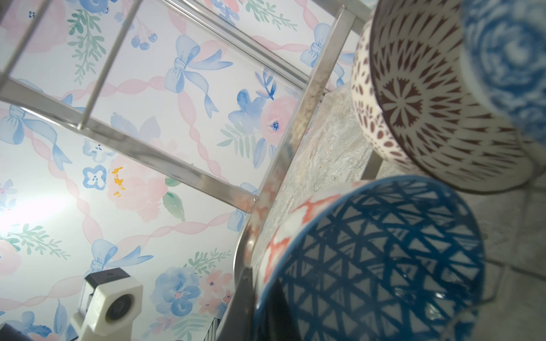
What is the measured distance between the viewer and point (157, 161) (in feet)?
0.409

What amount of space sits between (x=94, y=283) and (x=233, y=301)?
0.523ft

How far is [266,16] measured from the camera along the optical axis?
40.9cm

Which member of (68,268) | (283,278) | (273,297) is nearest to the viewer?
(273,297)

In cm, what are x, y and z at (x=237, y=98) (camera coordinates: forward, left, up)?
(54.7, 6.8, 19.3)

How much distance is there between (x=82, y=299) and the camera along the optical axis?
0.159 metres

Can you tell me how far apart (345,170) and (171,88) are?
1.549 ft

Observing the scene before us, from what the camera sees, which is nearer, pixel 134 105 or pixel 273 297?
pixel 273 297

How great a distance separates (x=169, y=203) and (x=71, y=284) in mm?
316

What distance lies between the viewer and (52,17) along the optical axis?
17.60 inches

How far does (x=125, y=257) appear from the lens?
20.66 inches

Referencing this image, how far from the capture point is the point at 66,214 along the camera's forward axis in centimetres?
48.1

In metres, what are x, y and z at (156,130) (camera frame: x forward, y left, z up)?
(0.511, 0.278, 0.100)

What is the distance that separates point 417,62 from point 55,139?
686 mm

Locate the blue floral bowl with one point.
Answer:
(508,74)

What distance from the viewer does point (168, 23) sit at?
0.494 m

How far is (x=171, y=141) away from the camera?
52.1cm

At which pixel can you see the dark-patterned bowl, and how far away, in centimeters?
[428,118], 12.4 centimeters

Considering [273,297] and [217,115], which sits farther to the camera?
[217,115]
